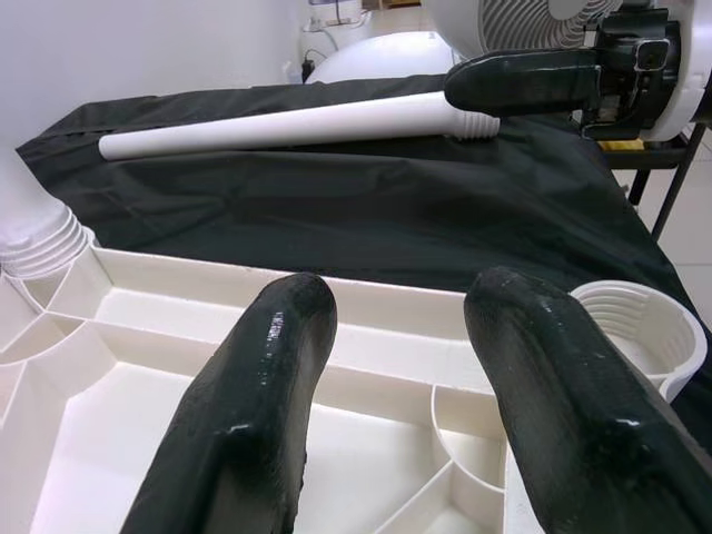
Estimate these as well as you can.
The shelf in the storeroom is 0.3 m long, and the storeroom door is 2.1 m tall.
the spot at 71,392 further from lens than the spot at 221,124 Nope
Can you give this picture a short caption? White table parts on black cloth
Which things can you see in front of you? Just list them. Black cloth, white leg, ribbed white panel, black gripper fingers, another robot arm
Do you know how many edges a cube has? A cube has 12 edges.
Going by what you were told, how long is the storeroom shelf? 0.3 m
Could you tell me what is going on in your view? My two black gripper fingers are over a ribbed white panel, with a white leg lying on black cloth behind it and another robot arm at the upper right.
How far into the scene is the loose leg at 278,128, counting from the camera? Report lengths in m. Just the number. 0.410
